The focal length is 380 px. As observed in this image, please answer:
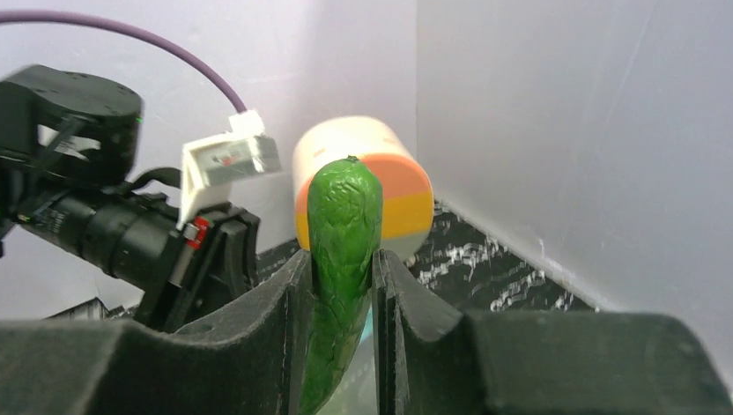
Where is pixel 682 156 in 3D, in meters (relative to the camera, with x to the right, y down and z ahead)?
(0.391, -0.063, 0.471)

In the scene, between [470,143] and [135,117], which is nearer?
[135,117]

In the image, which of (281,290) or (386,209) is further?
(386,209)

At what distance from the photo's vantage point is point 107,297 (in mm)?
698

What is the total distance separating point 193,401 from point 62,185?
0.884 ft

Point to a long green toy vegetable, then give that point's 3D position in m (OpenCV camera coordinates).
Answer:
(342, 253), at (-0.009, 0.016, 0.136)

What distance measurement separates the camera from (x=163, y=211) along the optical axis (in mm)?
263

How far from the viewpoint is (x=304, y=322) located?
0.116 meters

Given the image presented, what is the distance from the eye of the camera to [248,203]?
0.766m

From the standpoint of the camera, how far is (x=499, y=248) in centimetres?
74.7

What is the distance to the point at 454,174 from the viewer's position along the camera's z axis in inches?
33.46

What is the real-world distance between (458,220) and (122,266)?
2.236ft

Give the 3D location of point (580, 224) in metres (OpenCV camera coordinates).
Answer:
(0.350, 0.027, 0.623)

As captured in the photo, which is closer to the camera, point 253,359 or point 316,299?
point 253,359

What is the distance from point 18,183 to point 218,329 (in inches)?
10.20

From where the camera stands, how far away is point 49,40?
1.634 feet

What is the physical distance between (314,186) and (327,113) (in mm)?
656

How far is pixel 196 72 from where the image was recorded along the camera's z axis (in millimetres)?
609
